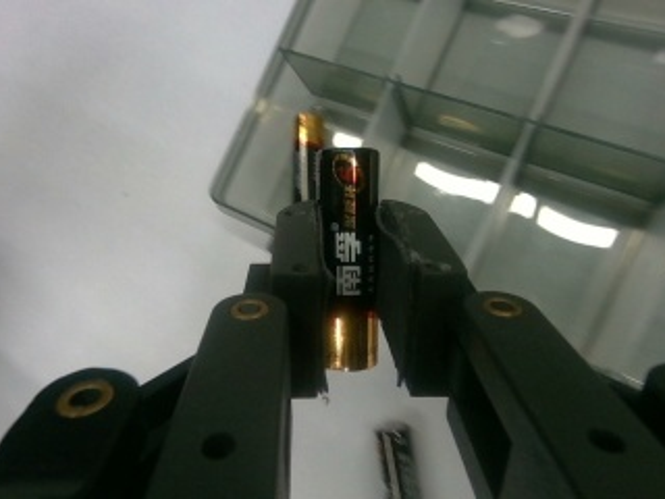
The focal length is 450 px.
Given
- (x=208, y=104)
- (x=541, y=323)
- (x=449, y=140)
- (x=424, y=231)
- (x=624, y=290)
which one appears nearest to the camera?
(x=541, y=323)

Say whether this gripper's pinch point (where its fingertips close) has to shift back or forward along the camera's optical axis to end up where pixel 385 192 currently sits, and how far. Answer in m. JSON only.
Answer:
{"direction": "forward", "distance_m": 0.080}

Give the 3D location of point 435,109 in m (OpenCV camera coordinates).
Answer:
(0.037, -0.050, 0.163)

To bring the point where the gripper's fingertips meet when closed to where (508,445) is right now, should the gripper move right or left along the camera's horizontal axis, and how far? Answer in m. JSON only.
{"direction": "right", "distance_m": 0.022}

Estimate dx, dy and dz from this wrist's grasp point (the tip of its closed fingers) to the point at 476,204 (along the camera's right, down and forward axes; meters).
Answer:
(0.053, -0.024, 0.069)

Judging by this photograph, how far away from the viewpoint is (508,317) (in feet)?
0.242

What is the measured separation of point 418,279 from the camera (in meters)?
0.081

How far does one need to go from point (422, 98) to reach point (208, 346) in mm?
123

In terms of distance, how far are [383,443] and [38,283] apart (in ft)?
0.679

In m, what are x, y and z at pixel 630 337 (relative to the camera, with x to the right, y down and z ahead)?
(0.104, 0.031, 0.161)

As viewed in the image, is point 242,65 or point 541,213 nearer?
point 541,213

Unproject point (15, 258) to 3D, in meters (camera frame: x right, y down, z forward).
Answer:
(-0.185, 0.005, 0.255)

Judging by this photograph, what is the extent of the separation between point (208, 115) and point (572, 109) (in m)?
0.165

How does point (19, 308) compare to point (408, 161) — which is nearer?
point (408, 161)

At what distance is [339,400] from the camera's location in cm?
18.8

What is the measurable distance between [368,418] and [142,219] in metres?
0.149

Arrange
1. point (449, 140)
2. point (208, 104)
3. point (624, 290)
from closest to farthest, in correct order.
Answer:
point (624, 290) → point (449, 140) → point (208, 104)

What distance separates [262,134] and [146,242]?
0.297 ft

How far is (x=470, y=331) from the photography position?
0.241ft

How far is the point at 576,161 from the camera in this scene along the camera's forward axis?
15.4 cm

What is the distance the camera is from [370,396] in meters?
0.184

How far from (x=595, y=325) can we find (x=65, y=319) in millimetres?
249

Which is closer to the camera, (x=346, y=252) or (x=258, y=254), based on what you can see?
(x=346, y=252)

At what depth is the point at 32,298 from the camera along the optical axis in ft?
0.810

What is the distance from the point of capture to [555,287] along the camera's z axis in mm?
170

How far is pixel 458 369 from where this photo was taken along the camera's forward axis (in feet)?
0.260

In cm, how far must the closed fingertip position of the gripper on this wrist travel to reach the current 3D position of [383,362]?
8.4
